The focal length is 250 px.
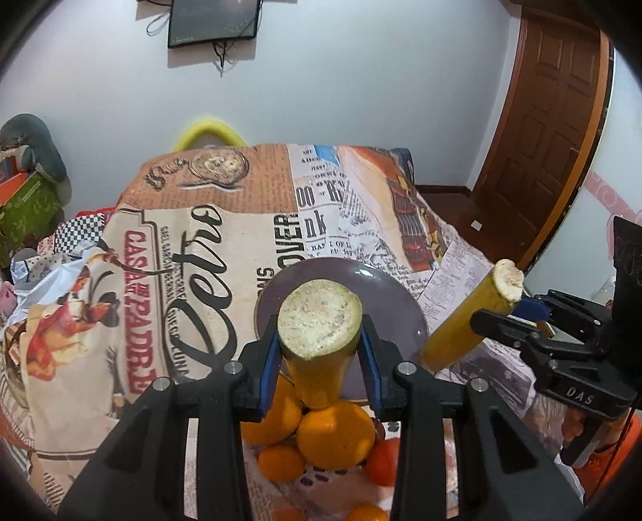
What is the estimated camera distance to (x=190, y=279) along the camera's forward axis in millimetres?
271

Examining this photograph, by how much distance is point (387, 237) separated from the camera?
391 millimetres

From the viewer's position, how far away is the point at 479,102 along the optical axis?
1342 mm

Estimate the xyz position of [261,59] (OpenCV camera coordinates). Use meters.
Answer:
(-0.279, -0.921, 0.839)

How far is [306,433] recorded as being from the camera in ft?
0.492

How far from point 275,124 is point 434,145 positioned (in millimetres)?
1145

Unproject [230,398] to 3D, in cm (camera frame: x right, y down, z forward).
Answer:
(-2.7, 4.2, 6.1)

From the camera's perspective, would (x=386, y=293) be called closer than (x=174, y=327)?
No

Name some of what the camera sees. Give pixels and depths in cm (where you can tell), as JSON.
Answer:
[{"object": "small tomato", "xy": [385, 461], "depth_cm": 13.9}, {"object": "wooden door", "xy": [550, 132]}, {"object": "newspaper-print cloth", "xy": [181, 249], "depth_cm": 30.8}, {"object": "purple plate", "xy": [401, 305], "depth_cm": 29.4}]

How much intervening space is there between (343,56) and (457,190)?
1.563m

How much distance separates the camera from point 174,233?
32.5 cm

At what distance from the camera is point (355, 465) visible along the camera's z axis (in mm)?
143

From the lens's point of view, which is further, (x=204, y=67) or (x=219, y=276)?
(x=204, y=67)

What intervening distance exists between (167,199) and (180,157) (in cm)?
13.4

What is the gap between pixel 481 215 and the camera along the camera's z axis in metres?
1.781

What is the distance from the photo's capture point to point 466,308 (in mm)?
153

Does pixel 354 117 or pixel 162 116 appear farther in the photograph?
pixel 354 117

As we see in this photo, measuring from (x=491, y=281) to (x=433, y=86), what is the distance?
64.77 inches
